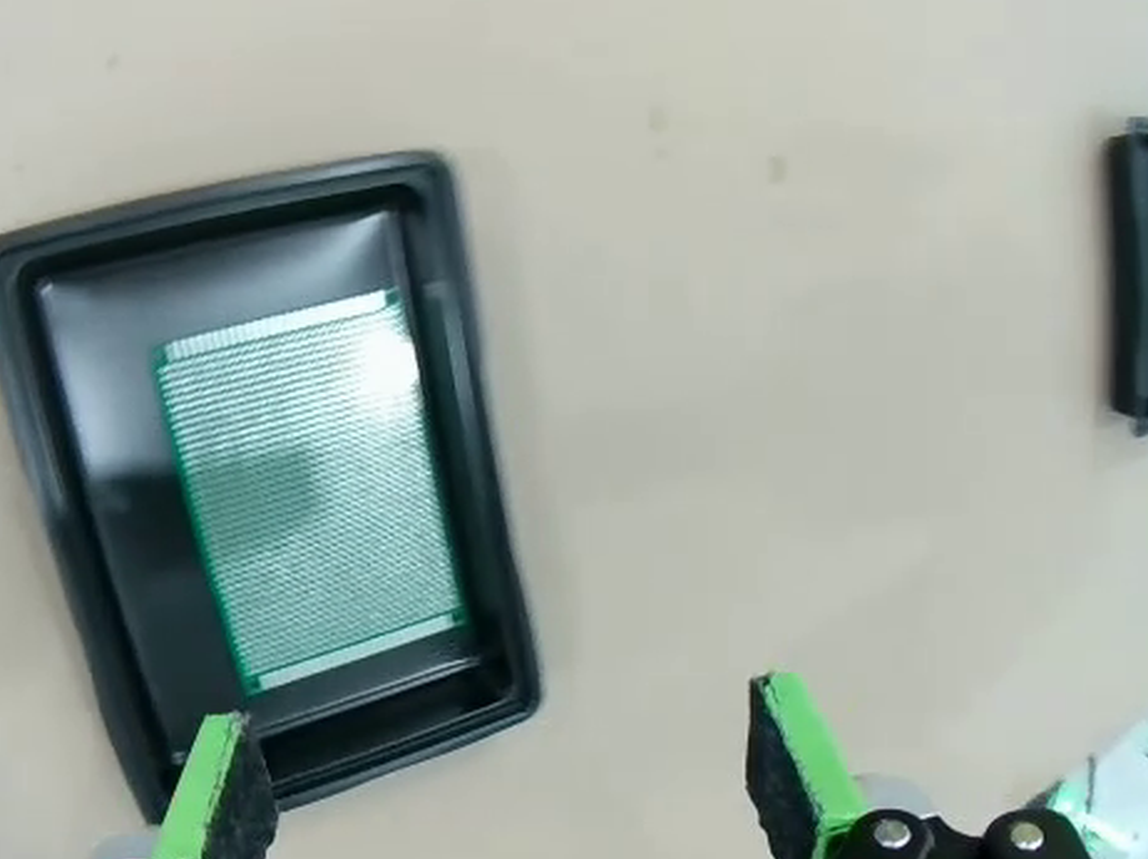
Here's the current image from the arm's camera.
<question>Exceeds 150mm in width: the green board @ <294, 410>? Return a boolean.</question>
<answer>False</answer>
<question>the depth at the green board @ <294, 410> (millimetres)?</question>
<answer>~275mm.</answer>
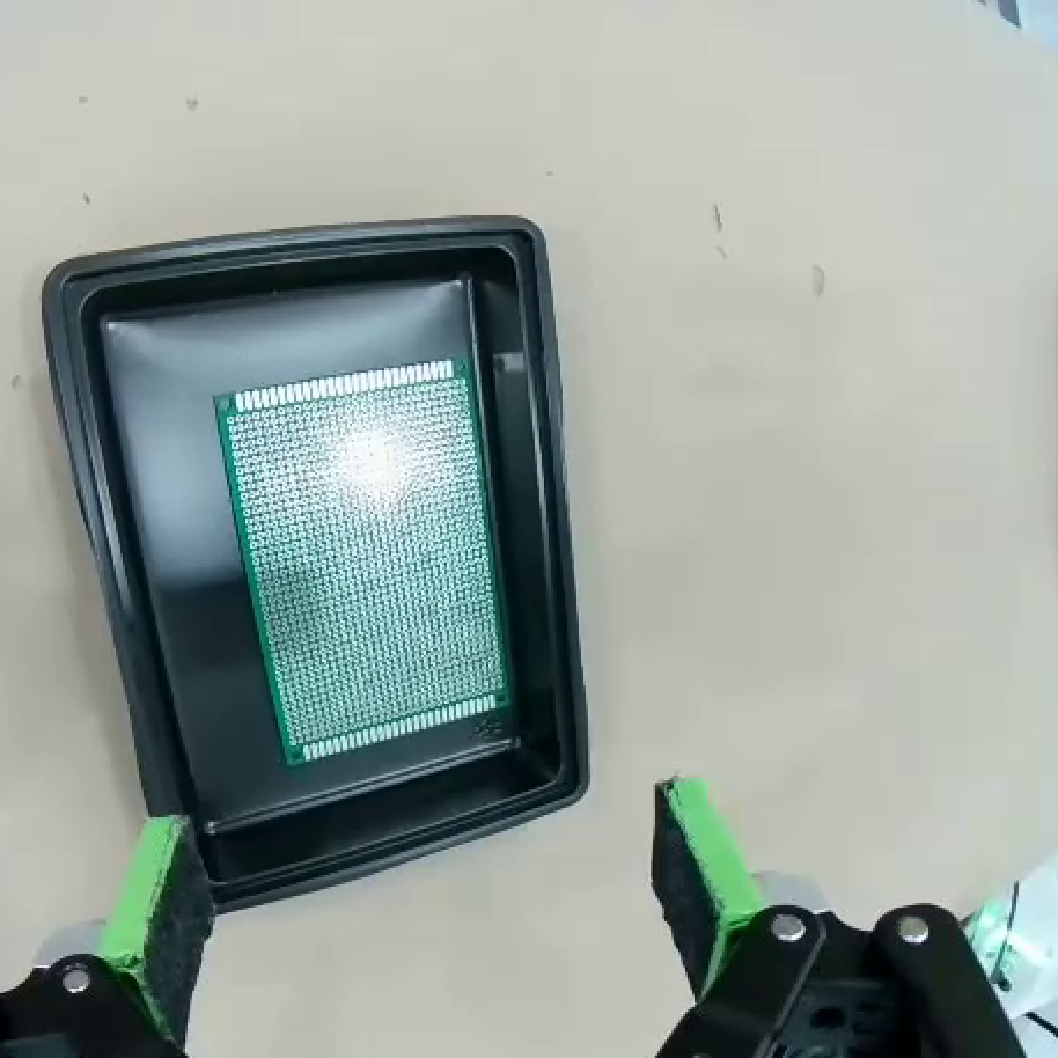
<question>the depth at the green board @ <353, 468> (millimetres)?</question>
<answer>~250mm.</answer>
